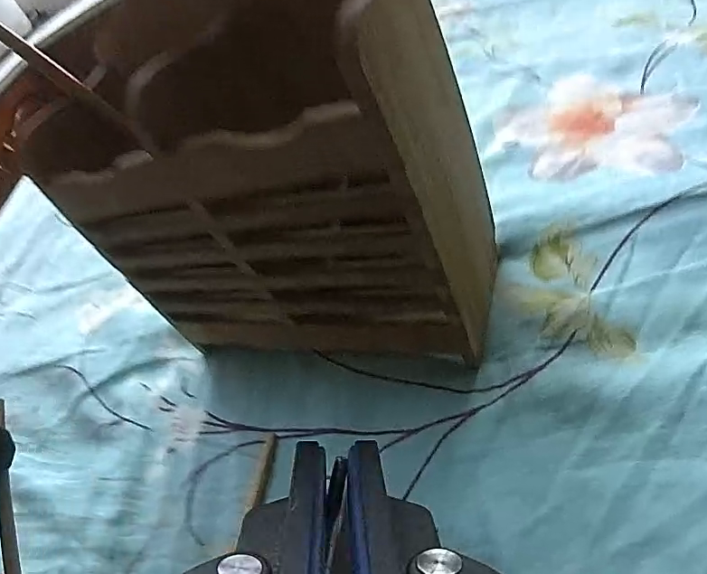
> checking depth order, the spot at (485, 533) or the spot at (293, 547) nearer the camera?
The closer one is the spot at (293, 547).
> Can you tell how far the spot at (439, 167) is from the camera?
Close to 5.9 inches.
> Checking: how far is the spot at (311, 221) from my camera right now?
Maybe 6.1 inches.
